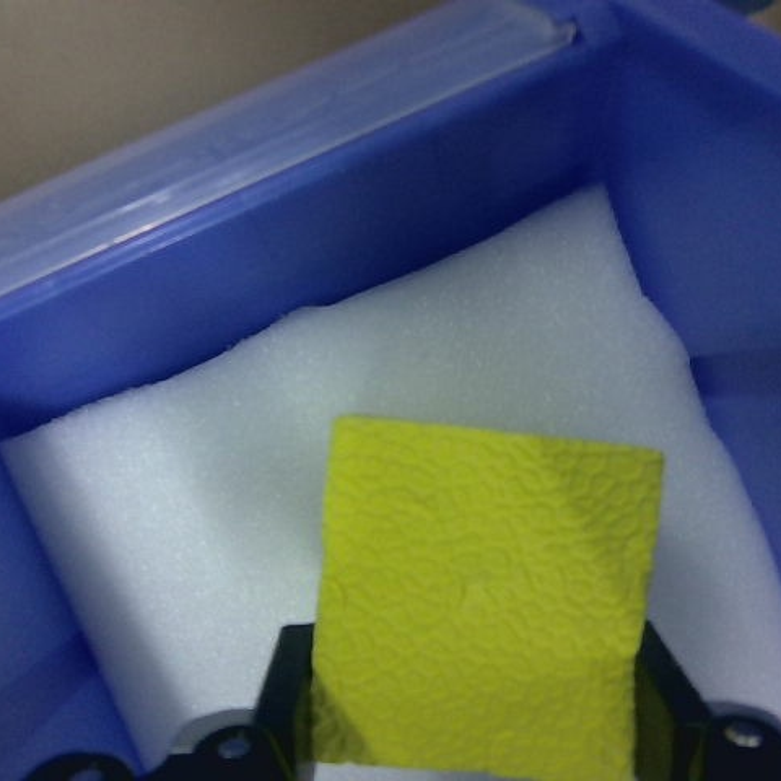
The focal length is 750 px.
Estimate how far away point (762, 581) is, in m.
0.209
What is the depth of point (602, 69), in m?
0.164
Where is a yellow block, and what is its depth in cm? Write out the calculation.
Position in the image: (480, 610)
Edges: (319, 587), (645, 617)
Span in pixels = √((645 - 319)² + (617 - 587)²) = 327 px
Physical span ≈ 5.8 cm
Distance = focal length · physical span / span in pixels = 750 · 5.8 / 327 = 13.3 cm
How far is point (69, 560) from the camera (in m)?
0.203
